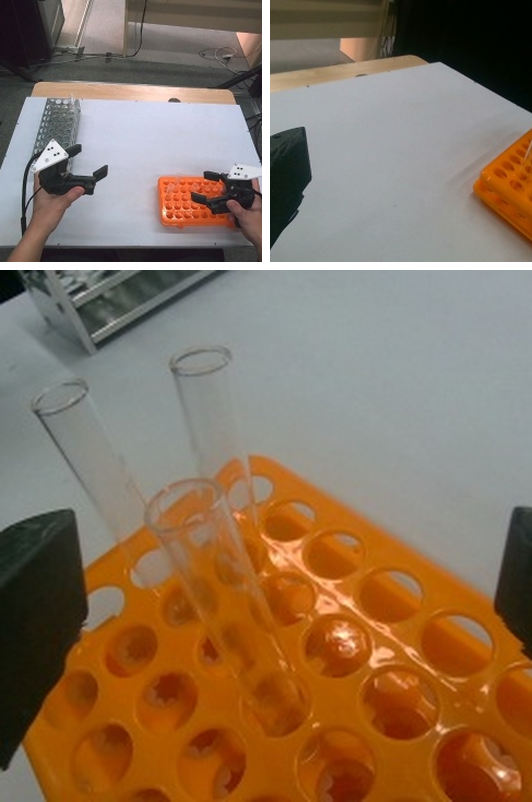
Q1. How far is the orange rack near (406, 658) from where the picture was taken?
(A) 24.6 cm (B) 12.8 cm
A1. (B) 12.8 cm

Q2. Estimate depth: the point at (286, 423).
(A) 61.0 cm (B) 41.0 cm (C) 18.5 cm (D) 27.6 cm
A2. (D) 27.6 cm

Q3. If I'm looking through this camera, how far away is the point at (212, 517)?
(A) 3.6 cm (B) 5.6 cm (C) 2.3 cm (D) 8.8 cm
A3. (D) 8.8 cm

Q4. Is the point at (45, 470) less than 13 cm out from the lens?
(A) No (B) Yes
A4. (A) No

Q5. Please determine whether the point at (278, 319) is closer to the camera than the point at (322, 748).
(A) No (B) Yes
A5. (A) No

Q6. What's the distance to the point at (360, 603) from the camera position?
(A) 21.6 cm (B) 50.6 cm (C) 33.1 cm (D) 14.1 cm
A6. (D) 14.1 cm

